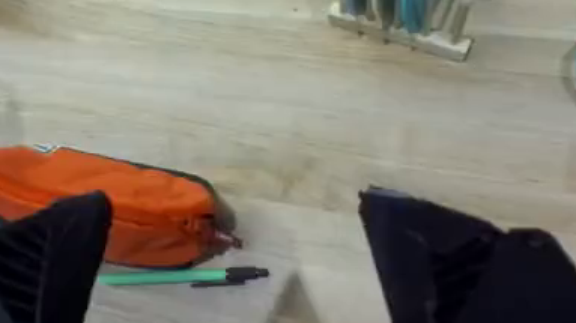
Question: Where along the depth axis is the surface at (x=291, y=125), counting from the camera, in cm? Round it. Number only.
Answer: 50

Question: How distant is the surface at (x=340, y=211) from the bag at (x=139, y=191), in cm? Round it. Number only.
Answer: 17

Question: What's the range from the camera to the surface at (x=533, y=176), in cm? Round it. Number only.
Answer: 46

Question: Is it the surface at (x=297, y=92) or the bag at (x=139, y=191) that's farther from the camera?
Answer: surface at (x=297, y=92)

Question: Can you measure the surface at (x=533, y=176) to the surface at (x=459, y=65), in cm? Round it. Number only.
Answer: 11

